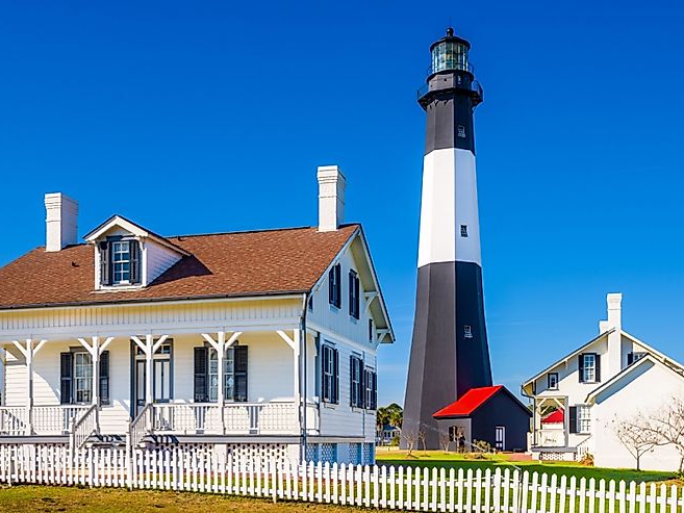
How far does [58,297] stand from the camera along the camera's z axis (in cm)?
2489

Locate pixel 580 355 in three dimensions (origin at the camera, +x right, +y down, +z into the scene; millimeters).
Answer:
(10234, 4248, 44127)

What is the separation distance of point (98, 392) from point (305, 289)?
6138mm

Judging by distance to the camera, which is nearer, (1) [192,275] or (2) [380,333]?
(1) [192,275]

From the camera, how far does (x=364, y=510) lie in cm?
1717

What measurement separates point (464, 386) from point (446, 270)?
215 inches

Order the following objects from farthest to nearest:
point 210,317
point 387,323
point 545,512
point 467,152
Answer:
1. point 467,152
2. point 387,323
3. point 210,317
4. point 545,512

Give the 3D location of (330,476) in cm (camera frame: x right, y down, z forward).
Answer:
(-20, 391, 1819)

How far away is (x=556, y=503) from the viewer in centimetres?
1714

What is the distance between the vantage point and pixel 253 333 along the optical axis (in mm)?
24317

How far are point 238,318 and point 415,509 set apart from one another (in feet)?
25.6

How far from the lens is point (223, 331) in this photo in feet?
76.3

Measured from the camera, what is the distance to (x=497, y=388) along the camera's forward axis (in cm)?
4640

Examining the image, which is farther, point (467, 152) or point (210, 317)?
point (467, 152)

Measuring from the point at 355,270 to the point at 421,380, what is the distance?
65.4 ft

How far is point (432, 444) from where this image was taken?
4658 cm

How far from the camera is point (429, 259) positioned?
45.9 meters

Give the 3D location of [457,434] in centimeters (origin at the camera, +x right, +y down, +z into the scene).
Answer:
(517, 797, 4585)

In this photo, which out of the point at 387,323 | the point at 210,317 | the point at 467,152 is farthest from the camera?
the point at 467,152

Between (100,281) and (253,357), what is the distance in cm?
420

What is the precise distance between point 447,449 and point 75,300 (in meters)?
25.5

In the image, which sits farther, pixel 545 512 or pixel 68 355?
pixel 68 355

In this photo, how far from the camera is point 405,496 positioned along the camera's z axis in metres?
17.8
